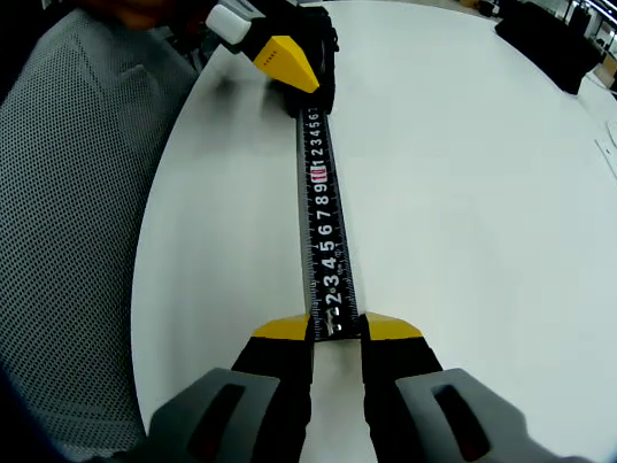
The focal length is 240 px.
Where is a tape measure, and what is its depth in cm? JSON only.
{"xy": [329, 280], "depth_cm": 12.3}
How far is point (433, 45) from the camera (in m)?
0.28
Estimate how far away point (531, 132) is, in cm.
19.5
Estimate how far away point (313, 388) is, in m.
0.10
